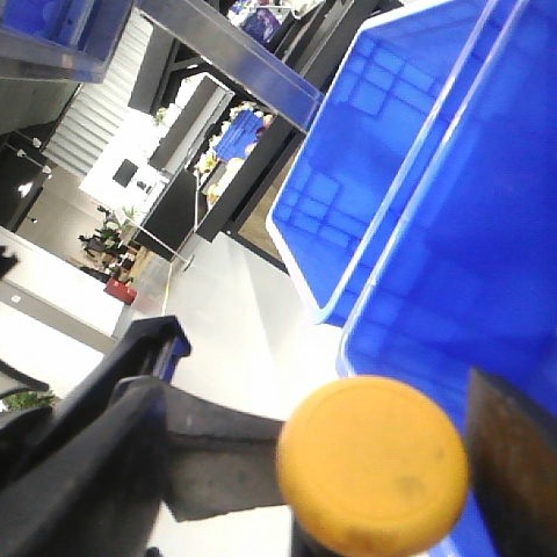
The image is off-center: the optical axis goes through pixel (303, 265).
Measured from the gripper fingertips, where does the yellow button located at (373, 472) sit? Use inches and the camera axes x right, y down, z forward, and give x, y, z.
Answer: [0.4, 0.3, -0.3]
